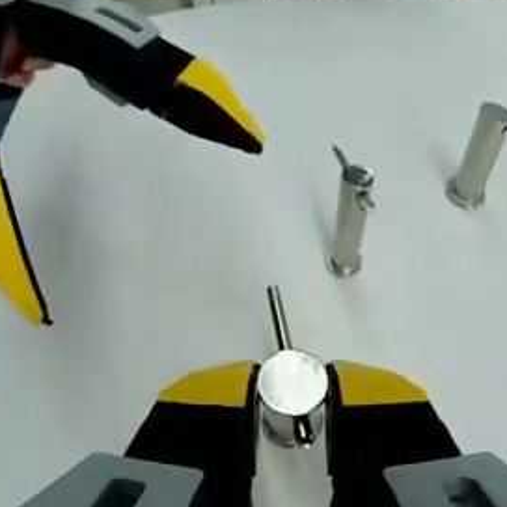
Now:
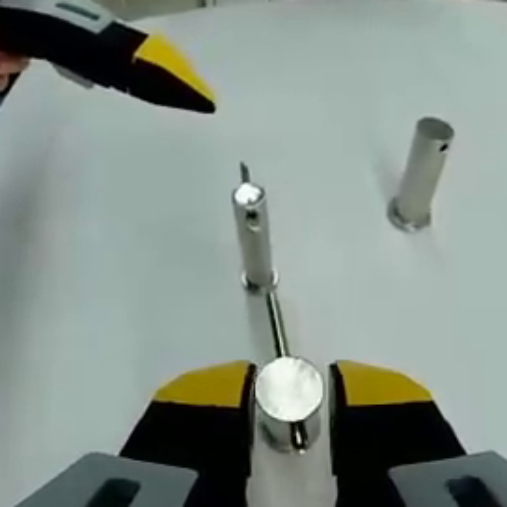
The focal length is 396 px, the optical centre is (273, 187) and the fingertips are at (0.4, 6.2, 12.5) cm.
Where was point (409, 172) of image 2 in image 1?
[470, 152]
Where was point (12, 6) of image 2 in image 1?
[48, 4]
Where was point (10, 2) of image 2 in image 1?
out of view
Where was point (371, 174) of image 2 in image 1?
[423, 158]
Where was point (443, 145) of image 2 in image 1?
[504, 126]
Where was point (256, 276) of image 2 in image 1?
[343, 258]
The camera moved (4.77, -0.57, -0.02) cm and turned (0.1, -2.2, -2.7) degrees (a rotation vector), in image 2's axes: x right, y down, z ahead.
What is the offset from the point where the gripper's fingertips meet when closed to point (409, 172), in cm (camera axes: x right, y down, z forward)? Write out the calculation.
In image 1: (470, 152)
Lens distortion: too large to triangulate
Depth ≈ 19.8 cm
Right of the camera ≈ 7.1 cm
Down from the camera ≈ -0.8 cm
Offset = (right, down, depth) − fingertips = (7.1, -0.8, 19.8) − (0.4, 6.2, 12.5) = (6.7, -7.0, 7.3) cm
Between the fingers? no
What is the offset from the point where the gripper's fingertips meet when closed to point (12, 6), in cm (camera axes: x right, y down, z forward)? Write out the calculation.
In image 1: (48, 4)
Lens distortion: too large to triangulate
Depth ≈ 14.8 cm
Right of the camera ≈ -12.9 cm
Down from the camera ≈ -8.9 cm
Offset = (right, down, depth) − fingertips = (-12.9, -8.9, 14.8) − (0.4, 6.2, 12.5) = (-13.3, -15.1, 2.3) cm
Between the fingers? no
